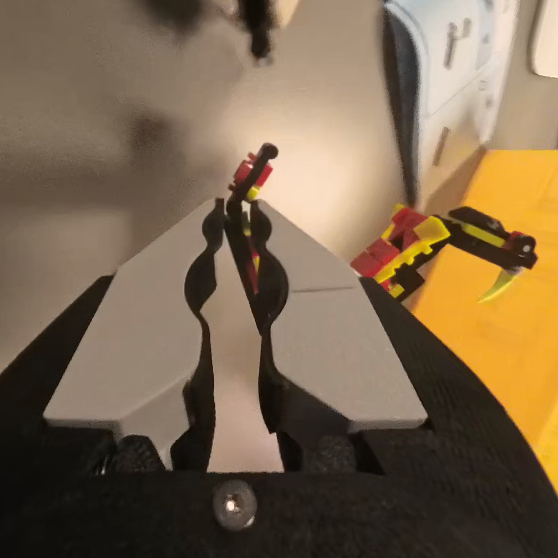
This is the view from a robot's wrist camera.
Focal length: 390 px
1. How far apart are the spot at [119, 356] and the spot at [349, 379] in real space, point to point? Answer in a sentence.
Measured point to point, the spot at [119, 356] and the spot at [349, 379] are 4.4 centimetres apart.
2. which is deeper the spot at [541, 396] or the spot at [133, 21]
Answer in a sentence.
Of the spot at [541, 396] and the spot at [133, 21], the more distant from the viewpoint is the spot at [541, 396].
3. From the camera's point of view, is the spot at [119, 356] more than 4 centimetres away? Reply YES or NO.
YES.
